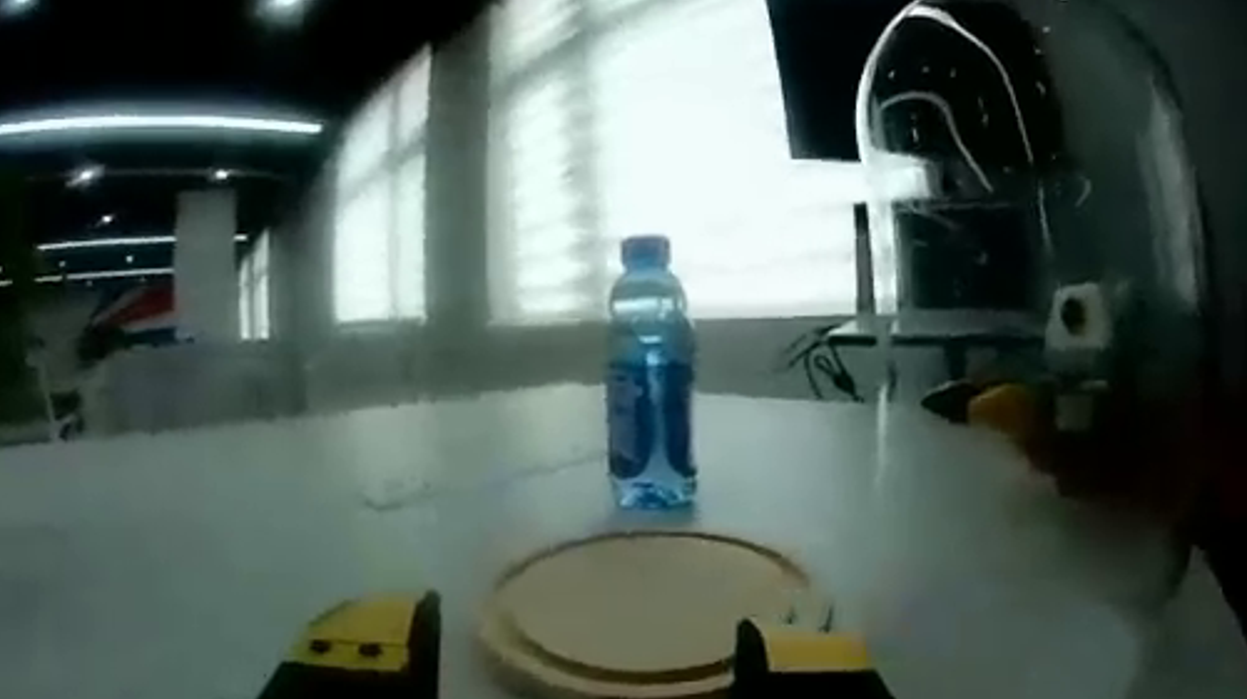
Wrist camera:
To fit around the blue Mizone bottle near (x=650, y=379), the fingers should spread 7 centimetres.
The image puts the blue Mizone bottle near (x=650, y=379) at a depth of 40 centimetres.
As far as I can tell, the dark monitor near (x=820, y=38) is 84 centimetres from the camera.
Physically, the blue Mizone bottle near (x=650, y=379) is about 22 centimetres in length.
